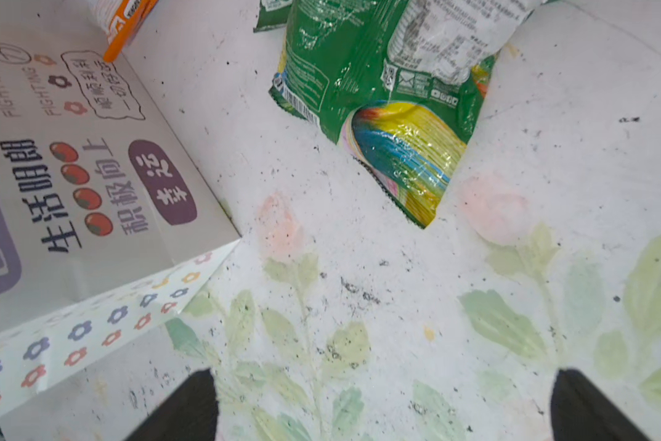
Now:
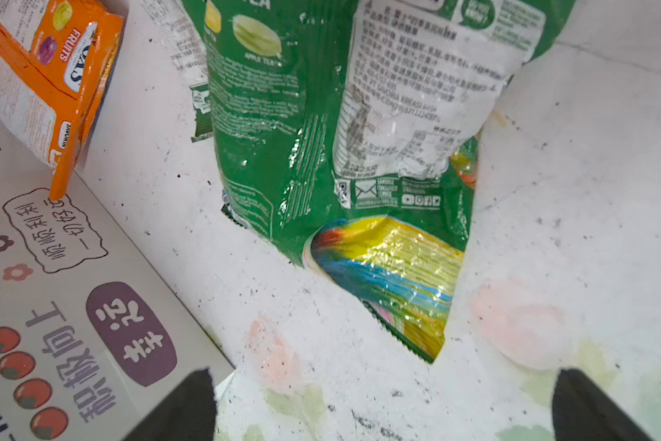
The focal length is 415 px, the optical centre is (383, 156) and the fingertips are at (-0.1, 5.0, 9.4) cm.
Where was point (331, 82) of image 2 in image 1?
out of view
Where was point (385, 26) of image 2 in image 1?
out of view
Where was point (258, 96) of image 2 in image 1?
out of view
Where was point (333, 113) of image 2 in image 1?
[397, 14]
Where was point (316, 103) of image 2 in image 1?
[385, 4]
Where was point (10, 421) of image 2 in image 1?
[70, 212]
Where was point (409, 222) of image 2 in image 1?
[433, 111]
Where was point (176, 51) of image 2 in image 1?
out of view
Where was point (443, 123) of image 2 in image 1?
[478, 34]
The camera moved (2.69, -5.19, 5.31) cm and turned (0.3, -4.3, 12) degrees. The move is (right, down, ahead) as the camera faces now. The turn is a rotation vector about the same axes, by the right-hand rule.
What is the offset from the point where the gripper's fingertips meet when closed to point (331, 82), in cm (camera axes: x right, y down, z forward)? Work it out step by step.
In image 1: out of view, so can't triangulate
Estimated depth ≈ 14.8 cm
Right of the camera = (x − centre x) × depth ÷ focal length = (331 − 383) × 14.8 ÷ 415 = -1.9 cm
Down from the camera = (y − centre y) × depth ÷ focal length = (82 − 156) × 14.8 ÷ 415 = -2.6 cm
Offset = (right, down, depth) − fingertips = (-1.9, -2.6, 14.8) − (-0.1, 5.0, 9.4) = (-1.8, -7.6, 5.4) cm
Between the fingers? no
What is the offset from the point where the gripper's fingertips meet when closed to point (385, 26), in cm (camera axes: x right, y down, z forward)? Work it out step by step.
In image 1: out of view, so can't triangulate
Estimated depth ≈ 12.7 cm
Right of the camera ≈ 0.0 cm
Down from the camera ≈ -3.7 cm
Offset = (right, down, depth) − fingertips = (0.0, -3.7, 12.7) − (-0.1, 5.0, 9.4) = (0.1, -8.7, 3.3) cm
Between the fingers? no
